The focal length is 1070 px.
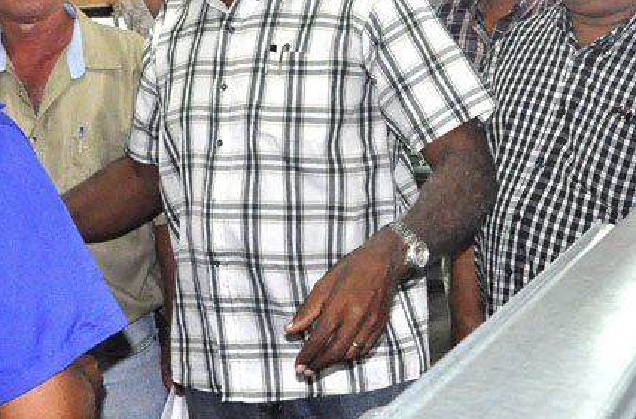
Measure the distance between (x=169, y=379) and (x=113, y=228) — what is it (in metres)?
0.47

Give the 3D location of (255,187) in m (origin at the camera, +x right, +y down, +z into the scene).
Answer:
(-0.12, -0.04, 1.97)

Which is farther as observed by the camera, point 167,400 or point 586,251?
point 167,400

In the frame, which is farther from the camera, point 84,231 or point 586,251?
point 84,231

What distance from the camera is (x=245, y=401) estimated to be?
2.04 meters

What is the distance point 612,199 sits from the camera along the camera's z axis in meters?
2.41

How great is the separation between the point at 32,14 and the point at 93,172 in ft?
1.42

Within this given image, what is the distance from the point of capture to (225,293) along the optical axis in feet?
6.63

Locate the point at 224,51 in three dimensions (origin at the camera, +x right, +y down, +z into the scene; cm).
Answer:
(-18, -30, 203)

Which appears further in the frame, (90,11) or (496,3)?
(90,11)

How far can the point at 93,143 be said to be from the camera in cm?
261

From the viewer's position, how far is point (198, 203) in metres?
2.04

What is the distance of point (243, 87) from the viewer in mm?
1987

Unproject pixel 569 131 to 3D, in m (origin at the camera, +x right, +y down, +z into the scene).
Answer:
(0.58, -0.18, 2.54)

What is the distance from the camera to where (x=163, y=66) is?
85.2 inches

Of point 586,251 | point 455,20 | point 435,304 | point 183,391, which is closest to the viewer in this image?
point 586,251

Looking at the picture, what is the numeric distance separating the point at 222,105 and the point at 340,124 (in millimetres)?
229

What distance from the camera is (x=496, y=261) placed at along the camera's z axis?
8.65 feet

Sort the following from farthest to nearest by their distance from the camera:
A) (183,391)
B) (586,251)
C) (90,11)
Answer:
(90,11) > (183,391) > (586,251)

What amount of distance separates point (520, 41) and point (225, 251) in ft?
3.98

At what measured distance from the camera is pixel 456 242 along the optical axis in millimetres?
1865

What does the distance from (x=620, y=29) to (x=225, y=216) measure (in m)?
1.15

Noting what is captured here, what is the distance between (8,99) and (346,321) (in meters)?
1.39
